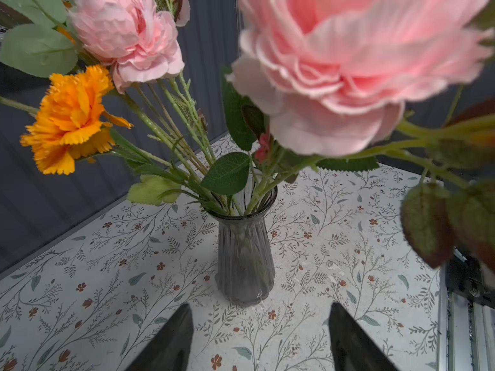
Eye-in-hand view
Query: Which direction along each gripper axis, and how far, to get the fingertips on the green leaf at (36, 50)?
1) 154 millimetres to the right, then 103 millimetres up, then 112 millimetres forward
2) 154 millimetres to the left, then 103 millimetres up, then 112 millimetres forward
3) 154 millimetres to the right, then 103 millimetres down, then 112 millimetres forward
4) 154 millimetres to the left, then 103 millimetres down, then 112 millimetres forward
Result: 2) 154 millimetres to the left, then 103 millimetres up, then 112 millimetres forward
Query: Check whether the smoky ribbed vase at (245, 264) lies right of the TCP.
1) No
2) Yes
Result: 1) No
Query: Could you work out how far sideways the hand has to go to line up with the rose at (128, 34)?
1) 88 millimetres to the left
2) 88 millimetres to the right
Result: 1) 88 millimetres to the left
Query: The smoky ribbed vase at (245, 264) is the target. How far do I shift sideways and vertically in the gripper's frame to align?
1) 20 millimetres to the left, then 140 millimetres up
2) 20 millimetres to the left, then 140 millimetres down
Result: 2) 20 millimetres to the left, then 140 millimetres down
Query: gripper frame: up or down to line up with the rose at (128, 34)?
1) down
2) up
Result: 2) up
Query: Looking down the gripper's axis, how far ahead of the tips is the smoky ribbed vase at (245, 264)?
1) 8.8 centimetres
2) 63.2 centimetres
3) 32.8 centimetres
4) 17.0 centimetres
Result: 4) 17.0 centimetres
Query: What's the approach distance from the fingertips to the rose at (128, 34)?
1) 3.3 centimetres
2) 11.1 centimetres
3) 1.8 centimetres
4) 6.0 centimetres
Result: 2) 11.1 centimetres
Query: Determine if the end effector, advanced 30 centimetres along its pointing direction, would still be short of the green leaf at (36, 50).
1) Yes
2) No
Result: 2) No
